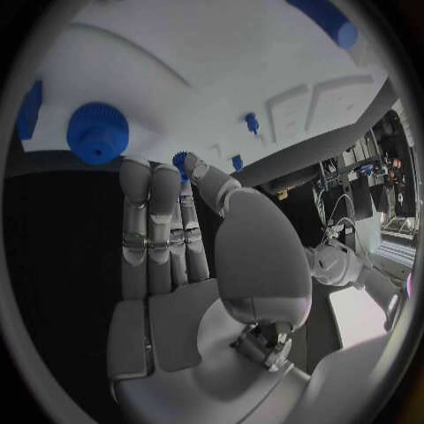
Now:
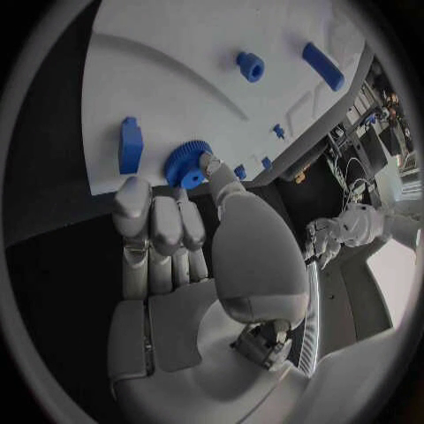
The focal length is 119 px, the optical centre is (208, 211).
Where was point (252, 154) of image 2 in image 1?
[214, 143]
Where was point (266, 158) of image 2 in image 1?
[238, 157]
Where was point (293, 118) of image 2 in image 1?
[277, 115]
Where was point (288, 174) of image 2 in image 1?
[270, 187]
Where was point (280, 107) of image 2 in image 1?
[256, 85]
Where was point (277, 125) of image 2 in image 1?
[251, 115]
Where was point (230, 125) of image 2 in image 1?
[165, 88]
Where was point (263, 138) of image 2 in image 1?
[230, 126]
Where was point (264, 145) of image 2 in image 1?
[232, 137]
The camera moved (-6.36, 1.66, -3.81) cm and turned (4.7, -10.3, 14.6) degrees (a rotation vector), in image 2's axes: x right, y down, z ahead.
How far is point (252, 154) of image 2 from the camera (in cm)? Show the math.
Match in image 1: (214, 143)
Lens distortion: too large to triangulate
Depth ≈ 21.0 cm
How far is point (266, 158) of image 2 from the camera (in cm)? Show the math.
Match in image 1: (238, 157)
Lens distortion: too large to triangulate
Depth ≈ 25.4 cm
